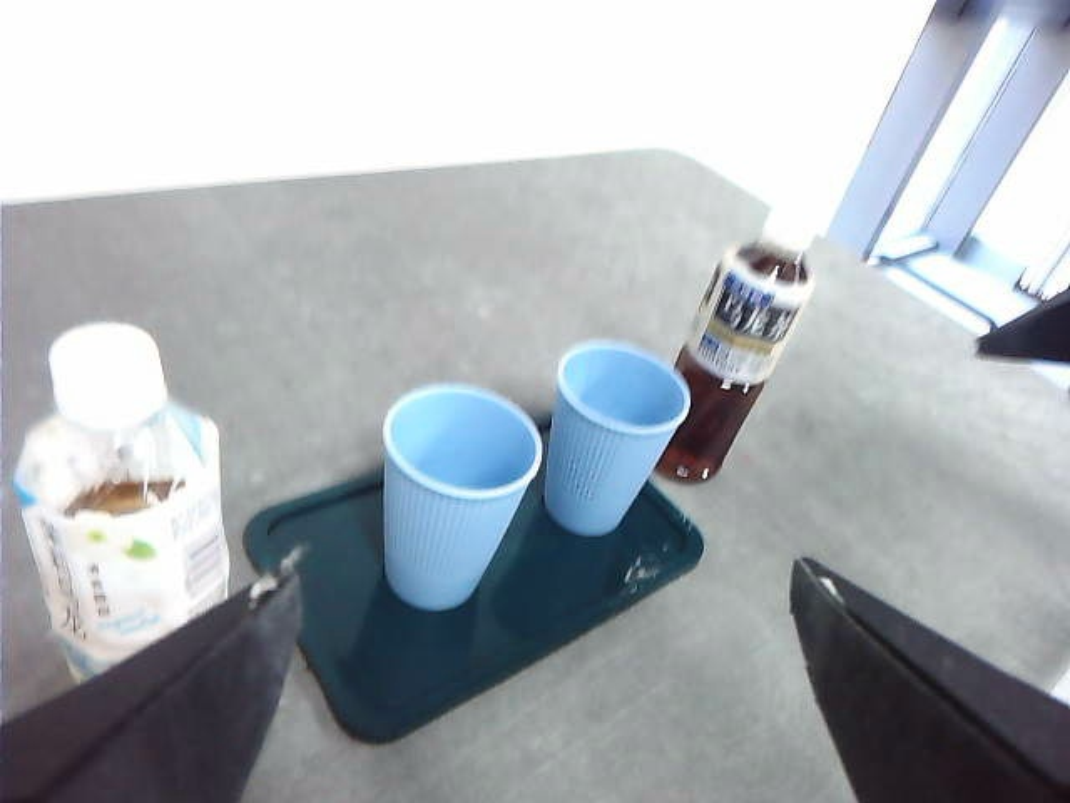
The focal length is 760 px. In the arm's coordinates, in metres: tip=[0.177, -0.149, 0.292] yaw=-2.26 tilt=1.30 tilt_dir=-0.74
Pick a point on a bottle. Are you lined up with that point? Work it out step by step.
Bottle: pixel (117, 472)
Where the gripper would land if lowered straight down: below the image
Error right in the image: about -0.121 m
Error up in the image: about 0.097 m
Image right, in the arm's axes = (cos(yaw), sin(yaw)) = (cos(-2.26), sin(-2.26)) = (-0.636, -0.772)
Image up, in the arm's axes = (-sin(yaw), cos(yaw)) = (0.772, -0.636)
Move = error right * image right + error up * image up = -0.121 * (-0.636, -0.772) + 0.097 * (0.772, -0.636) = (0.152, 0.032) m
Target = tip + move = (0.177, -0.149) + (0.152, 0.032) = (0.329, -0.117) m
Distance to move = sqrt(0.152^2 + 0.032^2) = 0.155 m
Lined up (within 0.02 m)? 0.155 >= 0.02, so no
